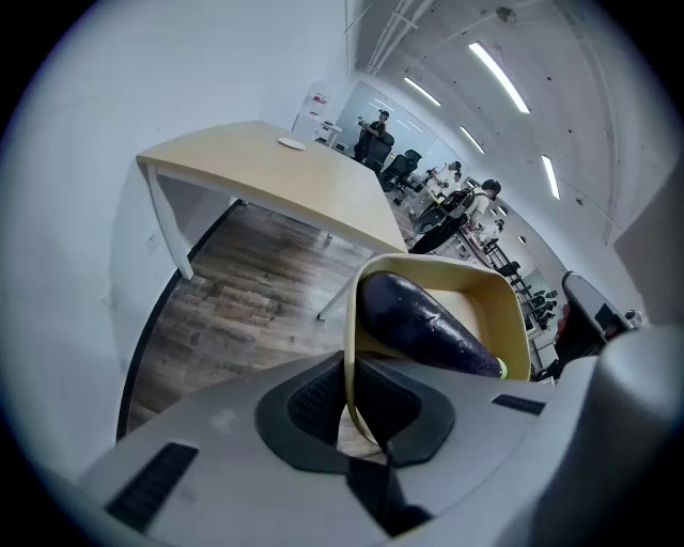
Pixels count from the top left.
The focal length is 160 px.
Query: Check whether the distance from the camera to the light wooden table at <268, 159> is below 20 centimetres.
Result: No.
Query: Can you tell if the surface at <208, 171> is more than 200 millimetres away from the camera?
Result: Yes.
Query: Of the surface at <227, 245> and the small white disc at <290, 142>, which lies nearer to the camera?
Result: The small white disc at <290, 142>.
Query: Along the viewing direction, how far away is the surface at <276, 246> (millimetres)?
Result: Approx. 1209 millimetres.
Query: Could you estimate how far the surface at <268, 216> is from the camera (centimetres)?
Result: Approx. 135.7 centimetres.
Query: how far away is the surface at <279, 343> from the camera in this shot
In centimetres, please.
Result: Approx. 82.5 centimetres.
